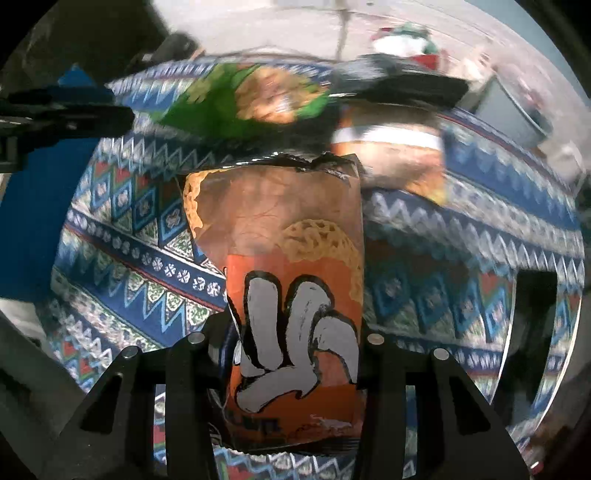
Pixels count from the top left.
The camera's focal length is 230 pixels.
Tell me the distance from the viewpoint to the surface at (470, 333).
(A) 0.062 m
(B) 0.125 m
B
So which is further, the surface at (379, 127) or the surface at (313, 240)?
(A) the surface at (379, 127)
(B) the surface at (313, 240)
A
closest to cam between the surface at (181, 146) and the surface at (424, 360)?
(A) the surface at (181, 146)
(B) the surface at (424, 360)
B
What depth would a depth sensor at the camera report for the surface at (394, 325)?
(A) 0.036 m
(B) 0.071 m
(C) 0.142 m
C
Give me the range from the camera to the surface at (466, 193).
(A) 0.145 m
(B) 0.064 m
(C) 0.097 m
A
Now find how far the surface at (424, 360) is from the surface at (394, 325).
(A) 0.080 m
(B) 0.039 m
A
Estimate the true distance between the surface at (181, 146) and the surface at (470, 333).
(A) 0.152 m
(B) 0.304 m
B
